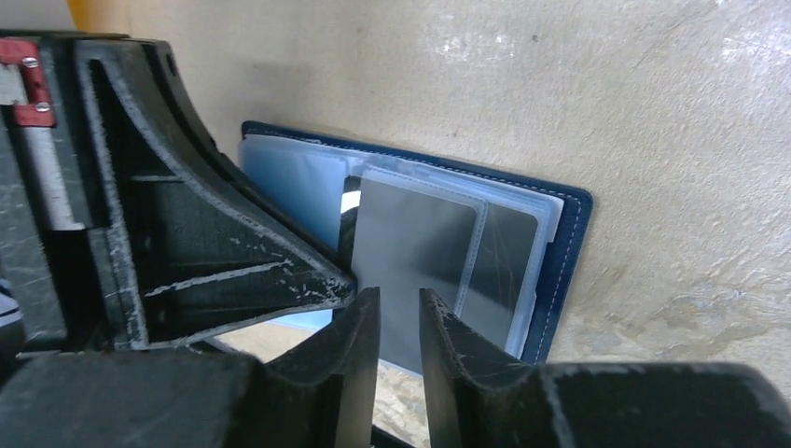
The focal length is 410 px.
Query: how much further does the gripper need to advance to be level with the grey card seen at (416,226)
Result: Around 1.2 inches forward.
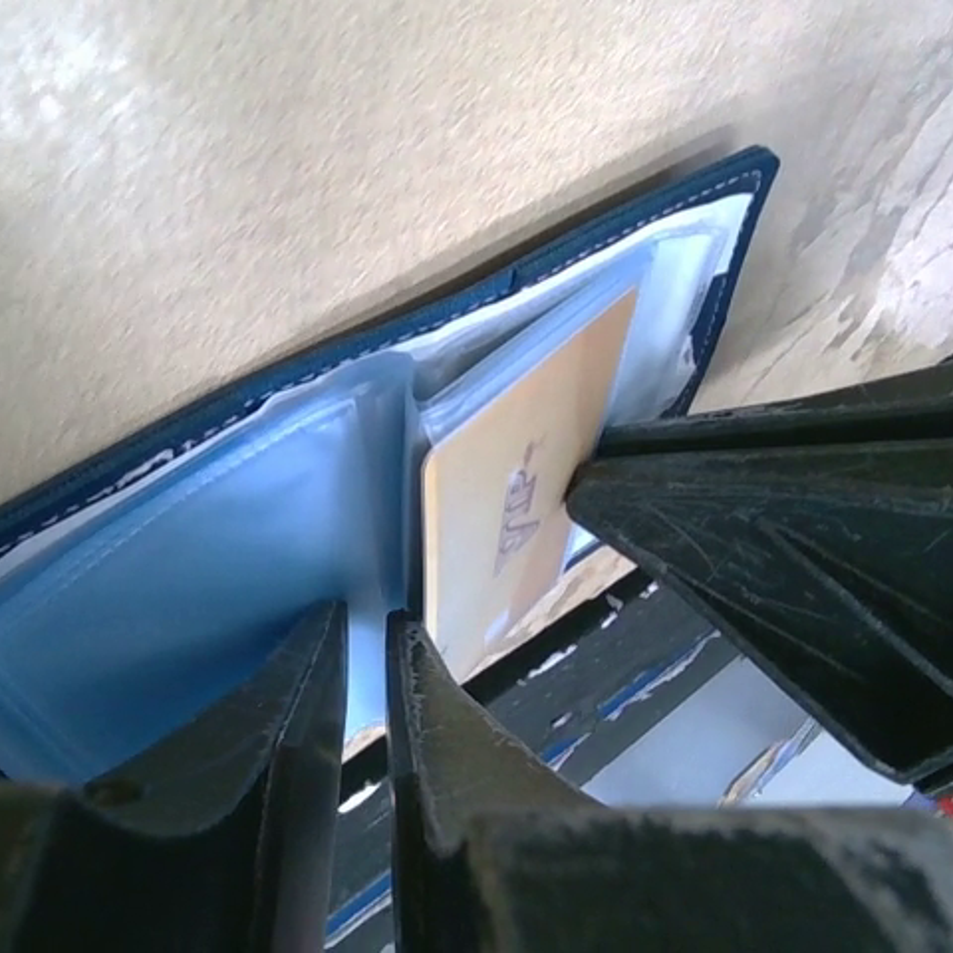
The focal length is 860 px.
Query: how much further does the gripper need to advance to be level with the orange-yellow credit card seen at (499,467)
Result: Around 0.6 inches forward.
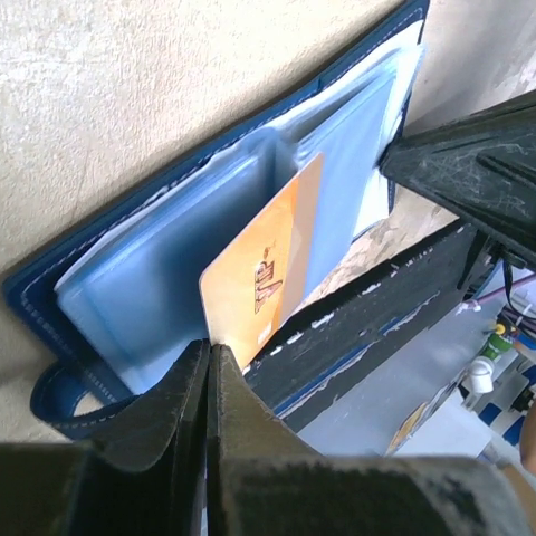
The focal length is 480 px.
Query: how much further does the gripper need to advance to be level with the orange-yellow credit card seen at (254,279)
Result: Around 0.7 inches forward.
